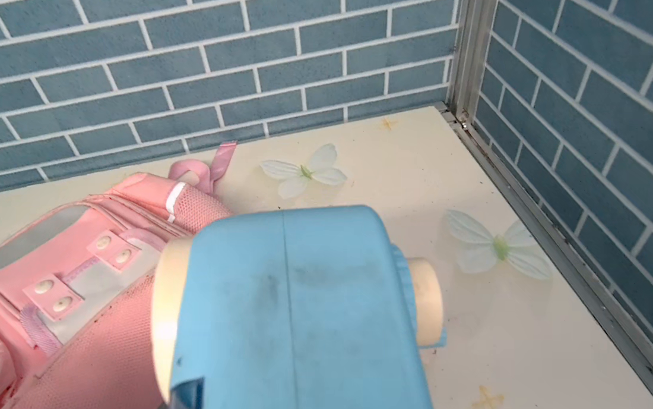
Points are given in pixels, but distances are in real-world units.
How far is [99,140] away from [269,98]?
26.0 centimetres

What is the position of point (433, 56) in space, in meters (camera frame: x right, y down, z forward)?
(0.147, -0.192, 0.583)

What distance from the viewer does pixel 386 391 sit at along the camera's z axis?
8.6 centimetres

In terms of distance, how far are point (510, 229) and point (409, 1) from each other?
292mm

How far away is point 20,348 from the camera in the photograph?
0.965 feet

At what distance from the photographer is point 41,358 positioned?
11.61 inches

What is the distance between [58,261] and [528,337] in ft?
1.429

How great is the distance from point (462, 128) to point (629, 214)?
9.31 inches

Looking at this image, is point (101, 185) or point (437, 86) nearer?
point (101, 185)

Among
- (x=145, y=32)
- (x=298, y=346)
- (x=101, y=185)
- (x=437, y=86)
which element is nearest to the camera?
(x=298, y=346)

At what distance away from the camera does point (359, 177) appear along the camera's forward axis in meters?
0.530

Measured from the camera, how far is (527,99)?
20.49 inches

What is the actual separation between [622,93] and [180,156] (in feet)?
1.690

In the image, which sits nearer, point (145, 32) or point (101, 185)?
point (145, 32)

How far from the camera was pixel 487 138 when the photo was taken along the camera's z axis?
60.0 centimetres

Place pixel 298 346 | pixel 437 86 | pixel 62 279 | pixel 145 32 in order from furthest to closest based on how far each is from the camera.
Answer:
pixel 437 86, pixel 145 32, pixel 62 279, pixel 298 346

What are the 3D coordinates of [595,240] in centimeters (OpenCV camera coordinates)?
(28.0, 3.6, 44.7)

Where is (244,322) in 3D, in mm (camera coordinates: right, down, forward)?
(-19, 25, 88)

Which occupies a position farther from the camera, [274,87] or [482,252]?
[274,87]

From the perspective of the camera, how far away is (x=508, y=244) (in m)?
0.444

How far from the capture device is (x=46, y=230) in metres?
0.391

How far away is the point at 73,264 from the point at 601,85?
52.9 cm

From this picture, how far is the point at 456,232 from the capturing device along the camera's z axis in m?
0.458
